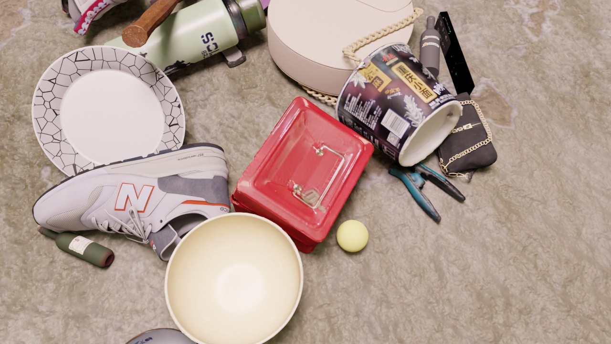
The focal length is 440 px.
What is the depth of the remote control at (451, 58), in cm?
67.8
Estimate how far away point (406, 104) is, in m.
0.51
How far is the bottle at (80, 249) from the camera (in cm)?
55.2
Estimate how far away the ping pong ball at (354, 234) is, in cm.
55.1
